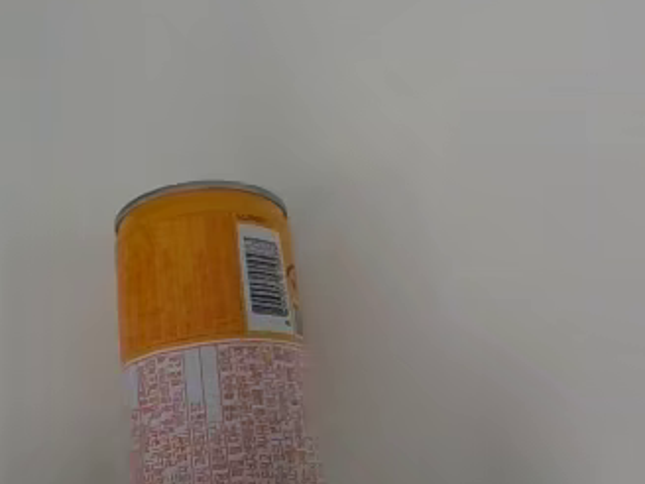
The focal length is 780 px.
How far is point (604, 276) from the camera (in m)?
0.253
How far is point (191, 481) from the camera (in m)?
0.187
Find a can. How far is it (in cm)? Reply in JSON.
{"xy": [221, 449], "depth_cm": 18.8}
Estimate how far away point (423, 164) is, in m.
0.269
